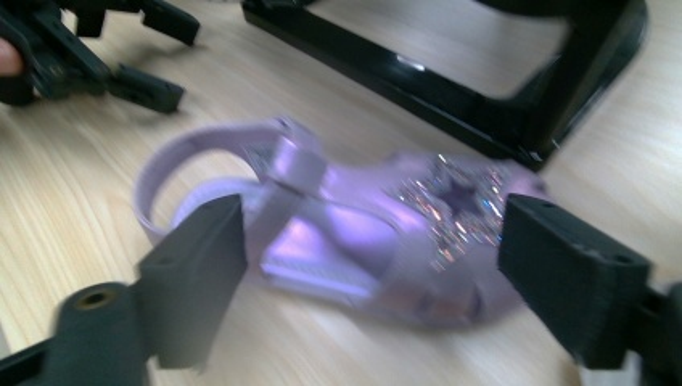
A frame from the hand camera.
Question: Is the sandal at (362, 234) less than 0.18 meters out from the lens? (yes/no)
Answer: yes

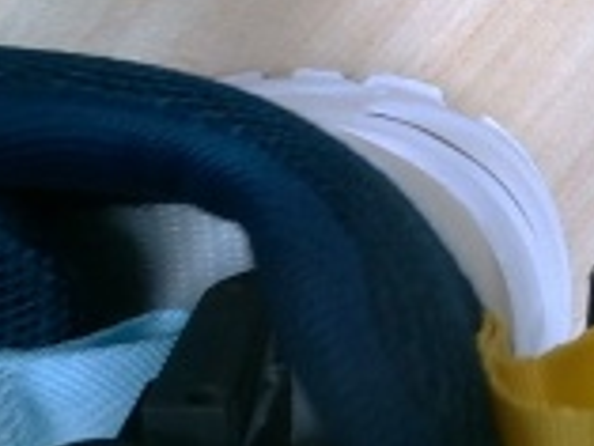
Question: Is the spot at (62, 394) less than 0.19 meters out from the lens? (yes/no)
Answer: yes

